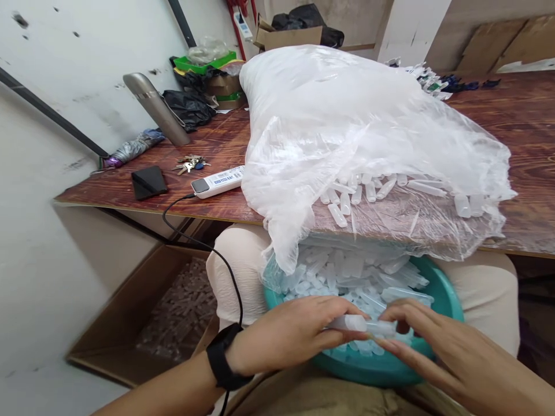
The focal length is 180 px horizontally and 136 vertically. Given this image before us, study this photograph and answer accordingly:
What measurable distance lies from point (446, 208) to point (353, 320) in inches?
12.06

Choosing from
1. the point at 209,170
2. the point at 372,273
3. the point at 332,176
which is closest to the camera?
the point at 332,176

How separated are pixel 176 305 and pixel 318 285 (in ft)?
2.813

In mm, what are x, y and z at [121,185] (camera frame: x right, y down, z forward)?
(-430, -81, 509)

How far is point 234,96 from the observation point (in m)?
0.849

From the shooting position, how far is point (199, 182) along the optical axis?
0.431m

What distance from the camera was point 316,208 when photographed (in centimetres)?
36.9

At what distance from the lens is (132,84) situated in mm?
476

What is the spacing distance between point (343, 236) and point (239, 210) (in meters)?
0.216

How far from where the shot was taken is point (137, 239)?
74.1 centimetres

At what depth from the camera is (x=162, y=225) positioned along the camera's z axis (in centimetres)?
86.9

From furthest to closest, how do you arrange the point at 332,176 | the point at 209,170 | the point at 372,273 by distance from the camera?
the point at 209,170 → the point at 372,273 → the point at 332,176

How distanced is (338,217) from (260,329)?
0.785 feet

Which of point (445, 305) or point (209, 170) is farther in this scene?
point (209, 170)

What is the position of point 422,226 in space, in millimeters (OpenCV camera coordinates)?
(247, 42, 306)

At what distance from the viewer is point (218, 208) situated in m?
0.402

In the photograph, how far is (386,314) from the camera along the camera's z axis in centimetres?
21.9

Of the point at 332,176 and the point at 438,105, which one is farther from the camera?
the point at 438,105

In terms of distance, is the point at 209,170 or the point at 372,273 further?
the point at 209,170

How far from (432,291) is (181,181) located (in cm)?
62.1

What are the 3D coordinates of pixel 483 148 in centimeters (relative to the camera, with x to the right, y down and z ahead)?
(39.1, -15.2, 33.9)

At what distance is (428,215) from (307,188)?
0.802 feet

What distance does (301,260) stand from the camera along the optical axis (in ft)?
1.265
